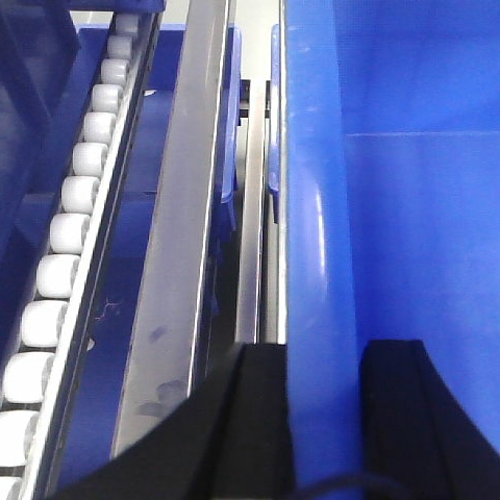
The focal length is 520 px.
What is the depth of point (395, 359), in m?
0.10
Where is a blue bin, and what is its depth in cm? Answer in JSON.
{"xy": [474, 181], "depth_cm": 31.7}
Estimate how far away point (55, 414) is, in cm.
31.4
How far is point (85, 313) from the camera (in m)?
0.36
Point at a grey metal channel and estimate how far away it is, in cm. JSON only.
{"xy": [159, 375], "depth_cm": 29.2}
